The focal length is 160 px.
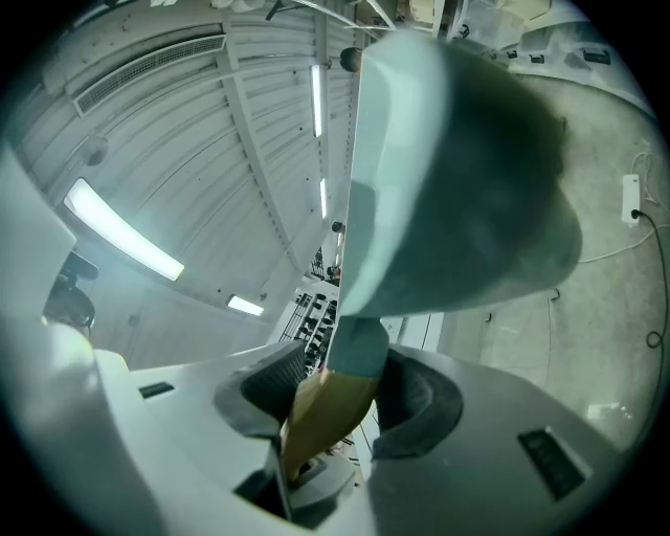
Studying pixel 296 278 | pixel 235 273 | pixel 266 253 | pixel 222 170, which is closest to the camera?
pixel 222 170

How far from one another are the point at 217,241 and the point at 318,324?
271.4cm

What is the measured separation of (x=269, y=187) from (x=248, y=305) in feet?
6.38

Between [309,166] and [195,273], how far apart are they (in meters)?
3.01

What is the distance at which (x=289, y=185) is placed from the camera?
2.84 meters

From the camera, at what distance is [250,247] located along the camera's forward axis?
100.69 inches

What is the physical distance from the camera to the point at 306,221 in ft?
13.48

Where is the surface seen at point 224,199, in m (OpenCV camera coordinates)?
(-1.400, -0.866, 1.712)

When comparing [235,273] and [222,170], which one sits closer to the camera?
[222,170]

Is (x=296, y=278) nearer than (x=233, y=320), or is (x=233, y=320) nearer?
(x=233, y=320)

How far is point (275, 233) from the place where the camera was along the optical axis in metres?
3.11

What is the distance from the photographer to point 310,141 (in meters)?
2.77

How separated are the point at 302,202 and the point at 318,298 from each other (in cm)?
236.8

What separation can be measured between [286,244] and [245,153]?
2143mm

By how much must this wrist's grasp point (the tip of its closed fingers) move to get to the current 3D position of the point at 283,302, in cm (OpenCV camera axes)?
(-148.0, 98.7, 438.6)

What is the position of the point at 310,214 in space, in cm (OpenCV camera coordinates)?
(-62.8, -142.8, 413.9)

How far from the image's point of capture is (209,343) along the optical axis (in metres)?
2.21

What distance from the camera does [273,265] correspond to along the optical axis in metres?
3.45

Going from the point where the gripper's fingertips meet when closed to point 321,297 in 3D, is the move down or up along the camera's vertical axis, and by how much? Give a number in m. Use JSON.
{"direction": "down", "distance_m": 0.726}

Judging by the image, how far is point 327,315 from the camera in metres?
3.71

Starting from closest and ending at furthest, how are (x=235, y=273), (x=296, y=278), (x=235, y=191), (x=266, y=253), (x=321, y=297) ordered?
(x=235, y=191)
(x=235, y=273)
(x=266, y=253)
(x=321, y=297)
(x=296, y=278)

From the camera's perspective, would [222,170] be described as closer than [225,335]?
Yes

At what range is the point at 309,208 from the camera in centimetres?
397.0

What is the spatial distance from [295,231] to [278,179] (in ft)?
4.82

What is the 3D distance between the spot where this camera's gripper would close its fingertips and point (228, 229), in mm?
2458

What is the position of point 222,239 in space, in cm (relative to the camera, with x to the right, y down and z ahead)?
(-155.6, -38.7, 193.9)
